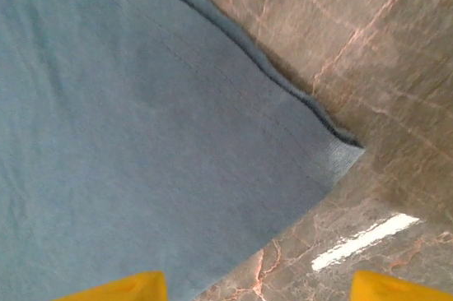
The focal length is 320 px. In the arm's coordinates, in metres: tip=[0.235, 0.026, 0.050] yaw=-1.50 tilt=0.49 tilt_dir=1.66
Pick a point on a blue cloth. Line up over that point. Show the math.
Blue cloth: at (153, 146)
Spot straight below the gripper: (304, 217)
Error right in the picture: about -0.071 m
Error up in the picture: about 0.016 m
Picture right, in the arm's axes = (cos(yaw), sin(yaw)) = (cos(-1.50), sin(-1.50)) = (0.071, -0.997)
Picture up, in the arm's axes = (-sin(yaw), cos(yaw)) = (0.997, 0.071)
Move = error right * picture right + error up * picture up = -0.071 * (0.071, -0.997) + 0.016 * (0.997, 0.071) = (0.011, 0.072) m
New position = tip + move = (0.235, 0.026) + (0.011, 0.072) = (0.246, 0.098) m
Length of the move = sqrt(0.011^2 + 0.072^2) = 0.073 m
Lined up already (within 0.02 m)? 0.073 >= 0.02, so no
